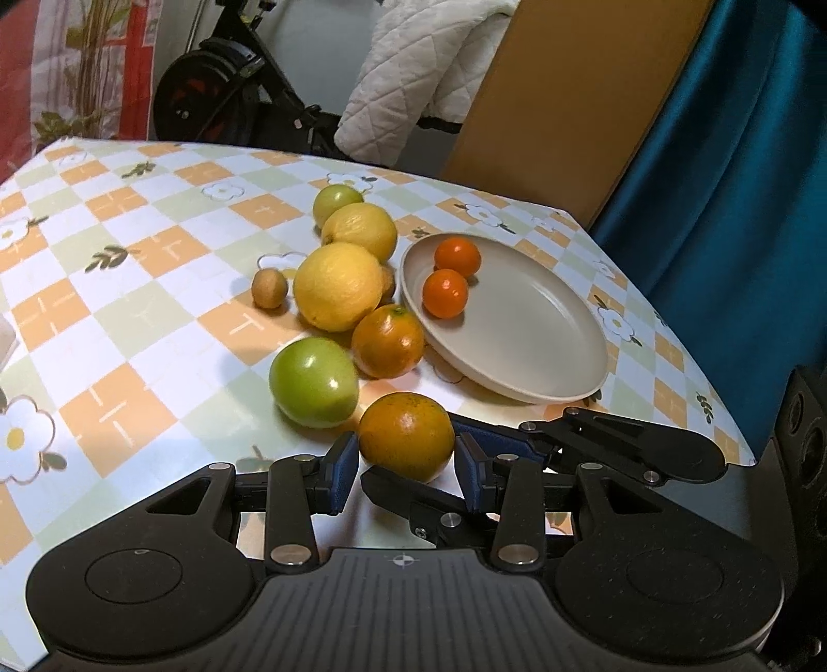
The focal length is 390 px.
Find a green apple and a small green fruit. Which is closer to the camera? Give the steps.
Green apple: at (314, 382), depth ≈ 18.3 cm
Small green fruit: at (335, 201), depth ≈ 30.6 cm
Comparison: 18.3 < 30.6
Answer: green apple
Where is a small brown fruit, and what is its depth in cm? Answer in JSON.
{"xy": [269, 288], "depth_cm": 23.6}
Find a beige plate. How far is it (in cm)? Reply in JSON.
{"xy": [543, 362], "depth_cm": 30.2}
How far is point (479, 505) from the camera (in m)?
0.102
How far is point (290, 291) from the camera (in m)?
0.270
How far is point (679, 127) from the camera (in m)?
0.475
